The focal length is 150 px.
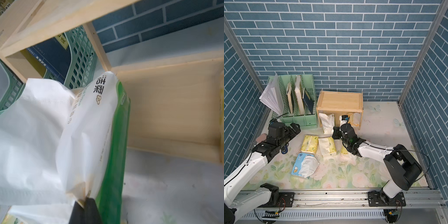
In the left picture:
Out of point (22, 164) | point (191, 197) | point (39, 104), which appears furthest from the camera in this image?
point (191, 197)

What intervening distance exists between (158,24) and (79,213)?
1.498 ft

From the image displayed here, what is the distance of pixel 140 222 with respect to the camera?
204 mm

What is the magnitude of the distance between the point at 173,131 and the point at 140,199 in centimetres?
10.3

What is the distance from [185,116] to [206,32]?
0.215 meters

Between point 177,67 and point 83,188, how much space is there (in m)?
0.283

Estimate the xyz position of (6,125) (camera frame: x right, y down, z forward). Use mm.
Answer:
(-109, 13, 133)

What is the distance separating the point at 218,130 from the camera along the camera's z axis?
222 millimetres

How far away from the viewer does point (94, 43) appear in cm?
30.1

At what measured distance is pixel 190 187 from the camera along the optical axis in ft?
0.697

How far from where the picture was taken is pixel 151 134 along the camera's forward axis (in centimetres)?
24.6

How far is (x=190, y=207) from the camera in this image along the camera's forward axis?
20.1 centimetres

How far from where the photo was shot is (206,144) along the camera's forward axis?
21.8 cm

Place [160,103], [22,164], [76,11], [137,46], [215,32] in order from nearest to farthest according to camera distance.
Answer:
[76,11], [22,164], [160,103], [215,32], [137,46]

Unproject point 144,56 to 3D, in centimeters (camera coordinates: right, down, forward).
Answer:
(7.4, -12.5, 39.1)

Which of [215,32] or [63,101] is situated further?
[215,32]

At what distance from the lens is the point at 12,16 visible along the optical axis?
15.0cm

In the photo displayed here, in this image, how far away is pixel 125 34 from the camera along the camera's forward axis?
0.454 m

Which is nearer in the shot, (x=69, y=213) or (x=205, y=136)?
(x=69, y=213)

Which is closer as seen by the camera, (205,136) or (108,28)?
(205,136)

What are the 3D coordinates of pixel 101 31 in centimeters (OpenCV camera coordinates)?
(-3.8, -22.3, 45.7)

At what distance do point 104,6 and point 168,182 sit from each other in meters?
0.216

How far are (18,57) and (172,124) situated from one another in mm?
226
